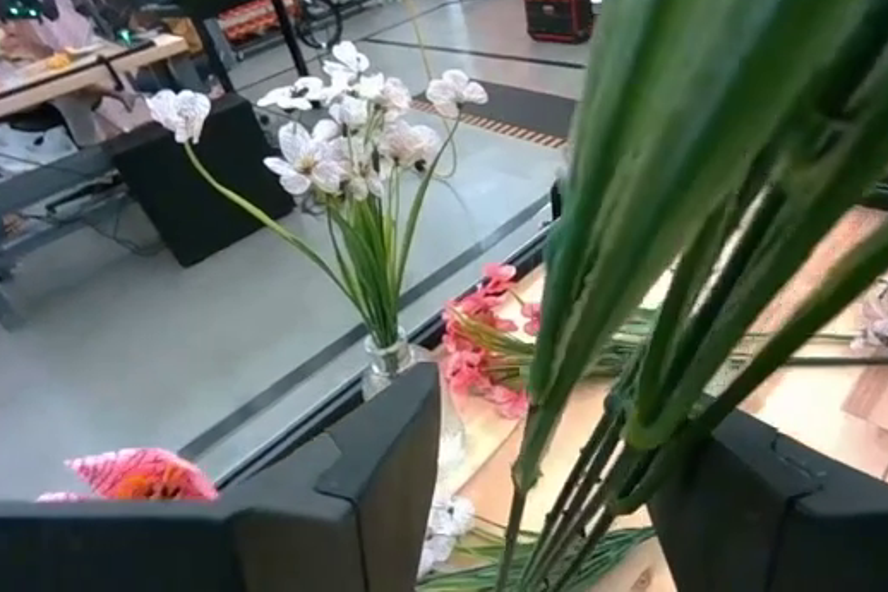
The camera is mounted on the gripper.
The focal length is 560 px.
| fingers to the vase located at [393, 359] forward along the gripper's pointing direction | 244mm. |
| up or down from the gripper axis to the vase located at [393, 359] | Down. |
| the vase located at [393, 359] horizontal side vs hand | Left. |
